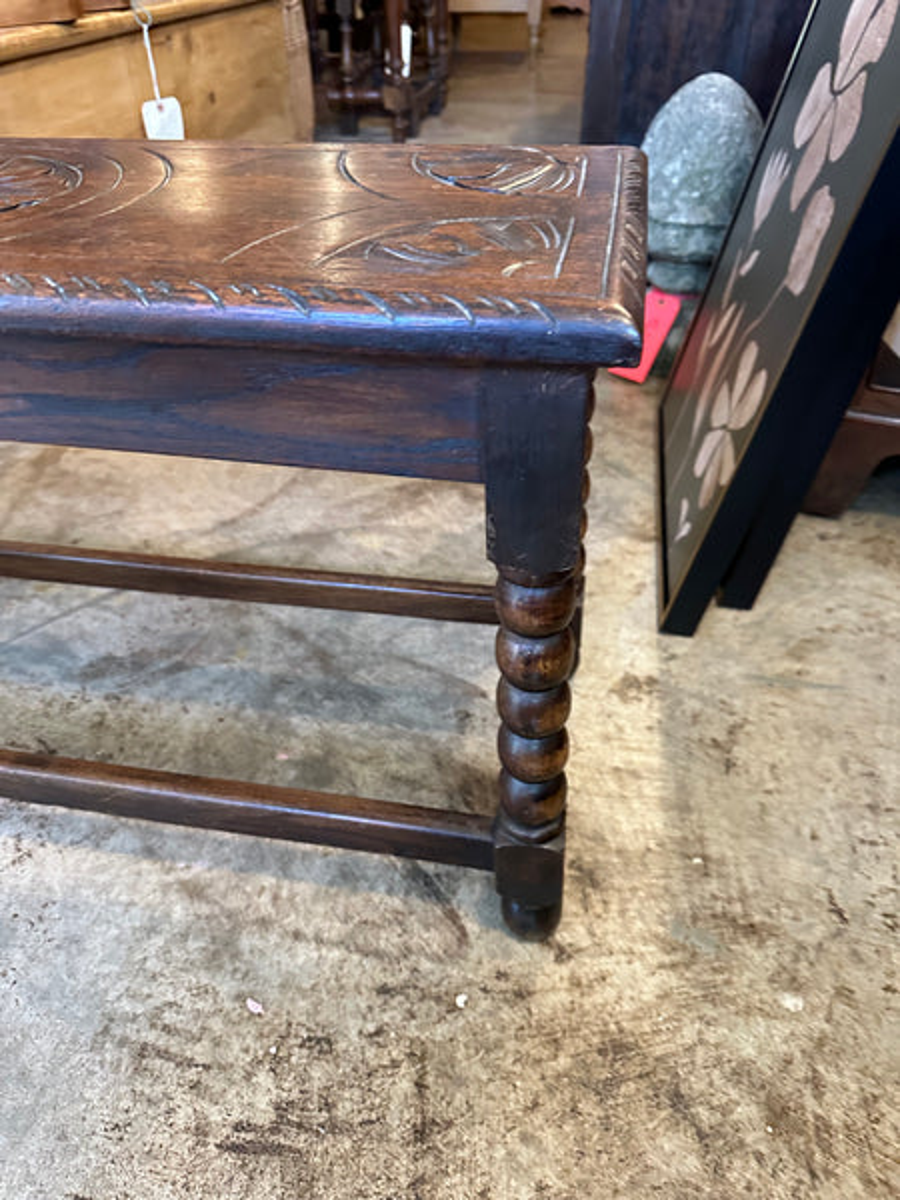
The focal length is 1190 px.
### Next, the distance between the gray stone sculpture at (697, 177) and the wooden table leg at (535, 625). Reply in plain English.
My estimate is 98.3 centimeters.

### what depth is the red price tag at (653, 333) at
Reply in plain English.
Roughly 162.4 centimeters.

### Estimate the depth separation of the gray stone sculpture at (697, 177) relative to the wooden table leg at (535, 625). Reply in plain English.
Around 75.8 centimeters deeper.

### how far away is the surface at (43, 349) from the camera in this shot
Reply in plain English.
Around 74.6 centimeters.

